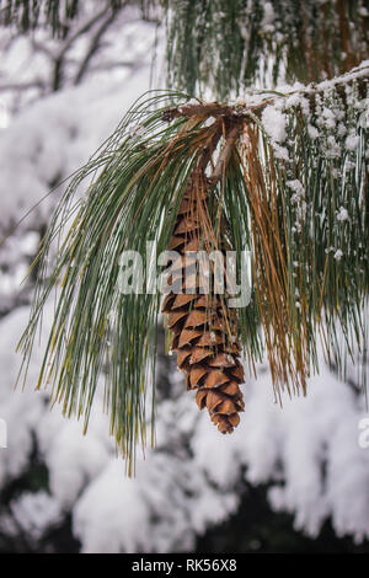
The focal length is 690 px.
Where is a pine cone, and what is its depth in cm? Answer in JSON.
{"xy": [202, 328], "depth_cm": 54.8}
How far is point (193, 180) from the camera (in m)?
0.573
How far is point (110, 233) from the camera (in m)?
0.550
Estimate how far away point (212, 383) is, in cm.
53.6
